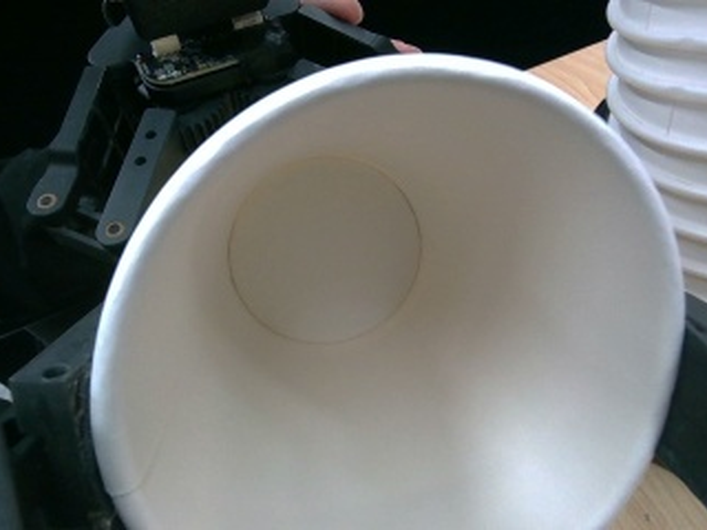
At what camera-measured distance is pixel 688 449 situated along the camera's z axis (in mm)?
74

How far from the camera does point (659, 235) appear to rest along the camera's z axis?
6.5cm

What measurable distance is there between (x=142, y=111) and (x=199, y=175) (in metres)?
0.123

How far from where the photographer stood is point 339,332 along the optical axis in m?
0.127

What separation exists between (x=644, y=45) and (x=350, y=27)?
0.297 ft

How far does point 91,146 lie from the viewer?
138mm

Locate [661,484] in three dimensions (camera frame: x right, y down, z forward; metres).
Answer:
(0.120, 0.086, 0.186)

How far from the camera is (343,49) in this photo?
0.162 meters

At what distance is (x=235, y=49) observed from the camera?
154mm

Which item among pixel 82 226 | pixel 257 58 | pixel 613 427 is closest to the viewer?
pixel 613 427

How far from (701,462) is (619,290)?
1.10 inches

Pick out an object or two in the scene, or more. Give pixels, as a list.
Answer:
- empty cup [325,250]

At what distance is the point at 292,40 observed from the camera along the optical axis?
165 mm

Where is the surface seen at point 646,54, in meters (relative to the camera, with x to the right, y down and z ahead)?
(0.074, -0.054, 0.121)

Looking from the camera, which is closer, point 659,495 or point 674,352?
point 674,352

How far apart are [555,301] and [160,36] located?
5.35 inches

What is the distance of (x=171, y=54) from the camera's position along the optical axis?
0.497 ft

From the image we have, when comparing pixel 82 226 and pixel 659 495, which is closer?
pixel 82 226
